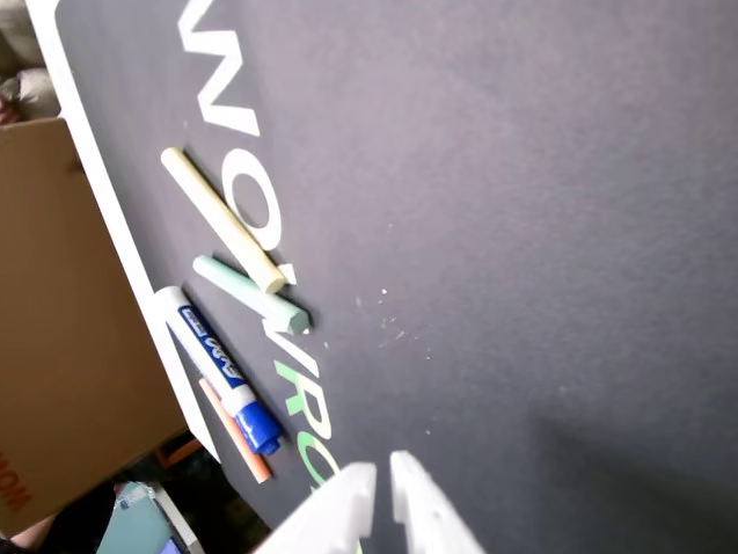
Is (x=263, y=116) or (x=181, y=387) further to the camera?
(x=181, y=387)

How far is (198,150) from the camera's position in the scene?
0.170 metres

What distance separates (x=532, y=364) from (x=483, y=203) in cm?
3.7

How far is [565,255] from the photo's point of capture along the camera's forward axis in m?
0.076

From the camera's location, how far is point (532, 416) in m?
0.095

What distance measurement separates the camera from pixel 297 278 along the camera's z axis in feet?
0.496

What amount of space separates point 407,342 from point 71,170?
465mm

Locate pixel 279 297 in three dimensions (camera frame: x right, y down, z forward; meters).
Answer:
(-0.037, 0.008, 0.166)

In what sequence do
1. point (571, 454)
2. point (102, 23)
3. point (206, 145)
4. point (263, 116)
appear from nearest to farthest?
point (571, 454), point (263, 116), point (206, 145), point (102, 23)

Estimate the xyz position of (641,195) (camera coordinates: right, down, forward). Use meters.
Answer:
(0.043, -0.013, 0.064)

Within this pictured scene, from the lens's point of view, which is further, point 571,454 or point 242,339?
point 242,339

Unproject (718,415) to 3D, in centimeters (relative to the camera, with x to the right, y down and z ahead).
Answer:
(5.8, 2.3, 6.6)

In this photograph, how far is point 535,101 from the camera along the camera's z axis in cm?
7.0

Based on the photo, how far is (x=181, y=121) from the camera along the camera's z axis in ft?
0.567

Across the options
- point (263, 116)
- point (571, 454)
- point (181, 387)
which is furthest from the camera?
point (181, 387)

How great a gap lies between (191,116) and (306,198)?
0.075 m

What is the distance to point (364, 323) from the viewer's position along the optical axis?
13.0 cm

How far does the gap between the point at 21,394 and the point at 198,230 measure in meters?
0.374

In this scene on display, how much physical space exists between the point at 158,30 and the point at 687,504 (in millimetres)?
218

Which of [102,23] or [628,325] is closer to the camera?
[628,325]

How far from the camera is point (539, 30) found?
0.066 metres

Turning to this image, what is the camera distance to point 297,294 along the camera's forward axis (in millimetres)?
156

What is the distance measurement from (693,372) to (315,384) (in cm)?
13.5
